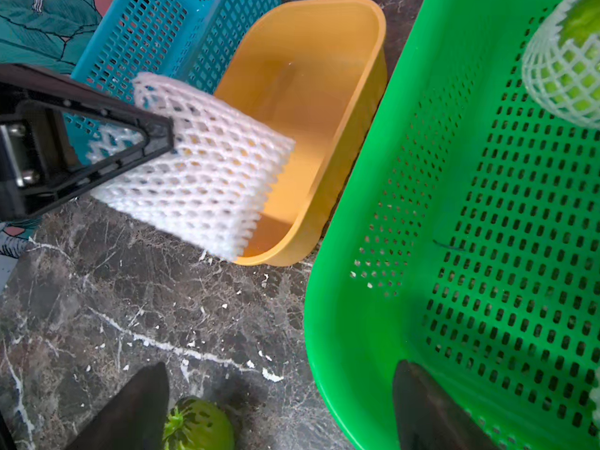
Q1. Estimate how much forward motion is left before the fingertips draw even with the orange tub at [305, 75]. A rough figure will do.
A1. 32 centimetres.

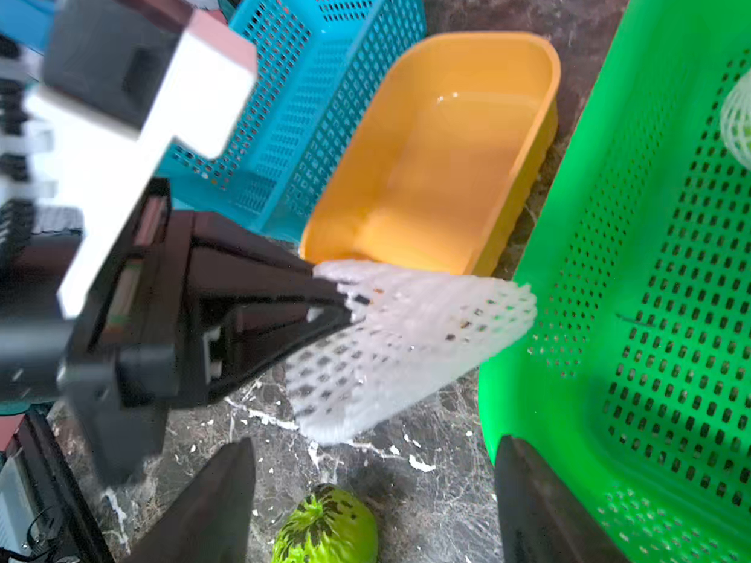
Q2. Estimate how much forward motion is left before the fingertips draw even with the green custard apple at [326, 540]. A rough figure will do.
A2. 8 centimetres.

